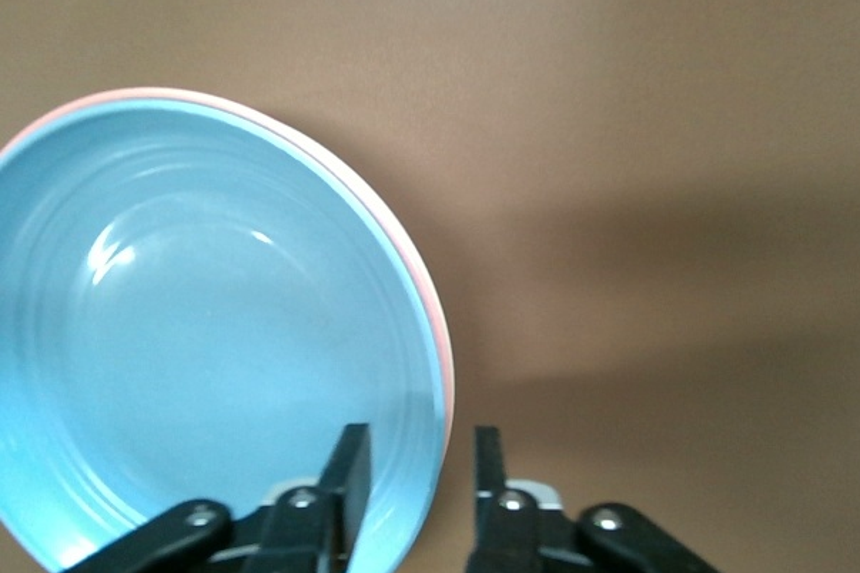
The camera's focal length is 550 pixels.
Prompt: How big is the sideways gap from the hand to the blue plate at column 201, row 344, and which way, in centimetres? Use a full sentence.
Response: Compared with the fingertips, the blue plate at column 201, row 344 sits off to the side by 9.3 cm to the left.

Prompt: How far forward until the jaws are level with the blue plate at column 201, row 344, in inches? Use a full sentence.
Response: The approach-axis offset between the TCP and the blue plate at column 201, row 344 is 2.5 in.

